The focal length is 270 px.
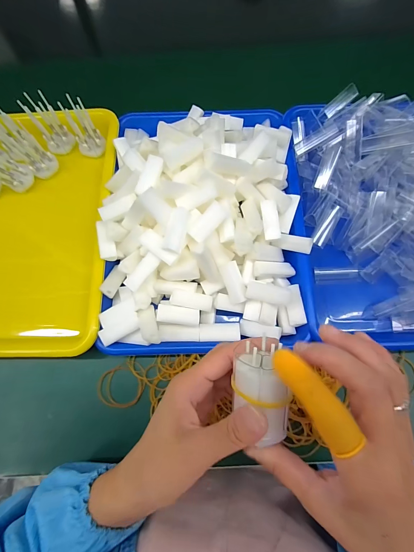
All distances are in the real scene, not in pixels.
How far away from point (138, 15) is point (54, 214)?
172.8 cm

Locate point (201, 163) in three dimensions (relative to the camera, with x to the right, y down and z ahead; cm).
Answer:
(-0.6, -12.7, 31.2)

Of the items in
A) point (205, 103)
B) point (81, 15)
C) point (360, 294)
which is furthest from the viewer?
point (205, 103)

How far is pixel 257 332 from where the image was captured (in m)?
0.306

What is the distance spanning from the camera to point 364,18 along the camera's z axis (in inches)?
65.50

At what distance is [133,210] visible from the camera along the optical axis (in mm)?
292

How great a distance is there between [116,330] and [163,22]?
196.5cm

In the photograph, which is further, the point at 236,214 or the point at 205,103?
the point at 205,103

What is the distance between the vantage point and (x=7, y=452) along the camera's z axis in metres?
0.337

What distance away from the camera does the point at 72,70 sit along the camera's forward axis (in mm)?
1569

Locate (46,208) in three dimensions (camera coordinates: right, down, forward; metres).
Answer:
(-0.256, -0.107, 0.438)

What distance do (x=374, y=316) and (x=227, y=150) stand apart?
262mm

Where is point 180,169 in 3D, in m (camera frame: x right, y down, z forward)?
(-0.030, -0.120, 0.309)

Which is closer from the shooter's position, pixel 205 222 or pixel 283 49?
pixel 205 222

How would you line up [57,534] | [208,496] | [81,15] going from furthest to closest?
[81,15] > [208,496] > [57,534]

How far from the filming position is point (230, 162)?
31.1cm

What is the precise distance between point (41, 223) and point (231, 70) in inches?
70.09

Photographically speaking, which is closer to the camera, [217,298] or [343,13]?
[217,298]

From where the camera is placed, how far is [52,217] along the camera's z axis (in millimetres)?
450

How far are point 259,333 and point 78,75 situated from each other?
1.940 m

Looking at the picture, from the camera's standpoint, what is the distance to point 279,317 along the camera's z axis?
0.312 meters

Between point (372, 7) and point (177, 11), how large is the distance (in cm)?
115.1

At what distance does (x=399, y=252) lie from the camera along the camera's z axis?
335 mm
